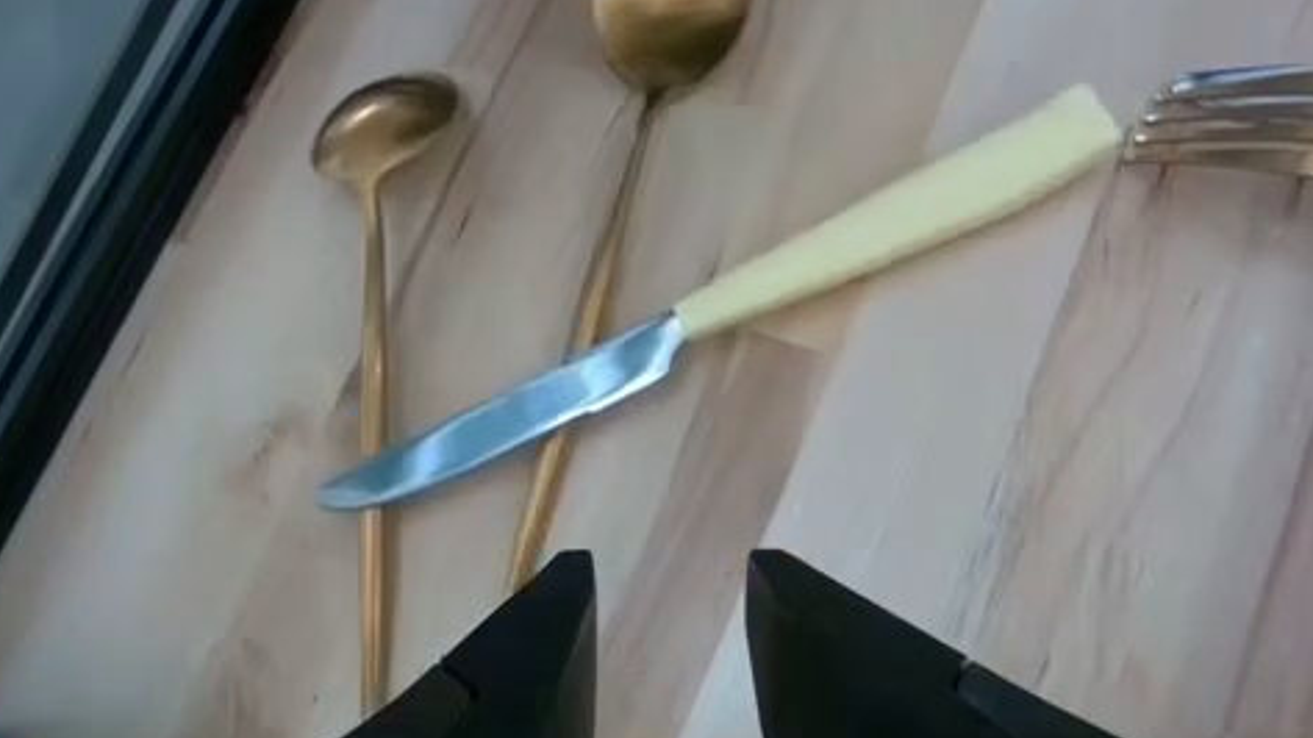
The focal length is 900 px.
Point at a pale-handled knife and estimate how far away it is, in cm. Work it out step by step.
Pixel: (662, 345)
Opposite edges: (359, 509), (1109, 116)
Size in the image = √((1109 - 359)² + (509 - 116)²) = 847 px
Real size ≈ 21.8 cm
Depth = focal length · real size / size in the image = 900 · 21.8 / 847 = 23.2 cm
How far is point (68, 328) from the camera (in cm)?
29.2
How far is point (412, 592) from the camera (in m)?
0.242
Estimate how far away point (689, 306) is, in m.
0.237
